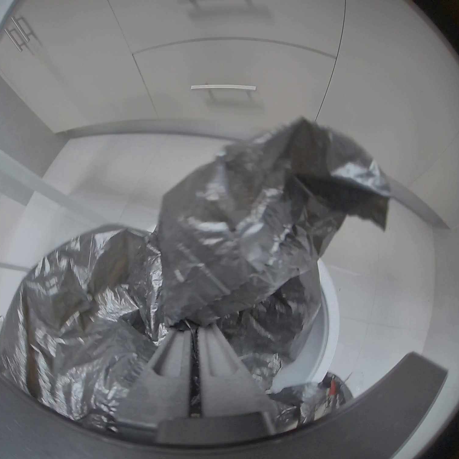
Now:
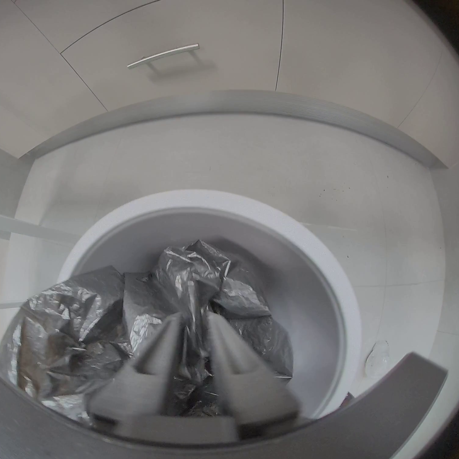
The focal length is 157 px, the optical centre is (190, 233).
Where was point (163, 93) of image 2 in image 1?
[213, 117]
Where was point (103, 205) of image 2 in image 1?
[134, 200]
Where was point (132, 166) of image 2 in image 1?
[168, 172]
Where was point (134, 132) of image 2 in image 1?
[175, 142]
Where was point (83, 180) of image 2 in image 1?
[119, 172]
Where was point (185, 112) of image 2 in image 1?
[225, 137]
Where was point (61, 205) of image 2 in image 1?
[91, 189]
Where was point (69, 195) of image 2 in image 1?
[102, 182]
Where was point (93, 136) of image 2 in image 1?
[135, 134]
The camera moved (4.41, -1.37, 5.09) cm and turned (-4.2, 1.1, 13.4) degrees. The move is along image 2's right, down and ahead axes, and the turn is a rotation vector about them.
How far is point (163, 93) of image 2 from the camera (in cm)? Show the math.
Match in image 1: (213, 117)
Lens distortion: too large to triangulate
Depth by eye: about 30.9 cm
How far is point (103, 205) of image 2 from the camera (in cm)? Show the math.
Match in image 1: (134, 200)
Lens distortion: too large to triangulate
Depth by eye: about 43.2 cm
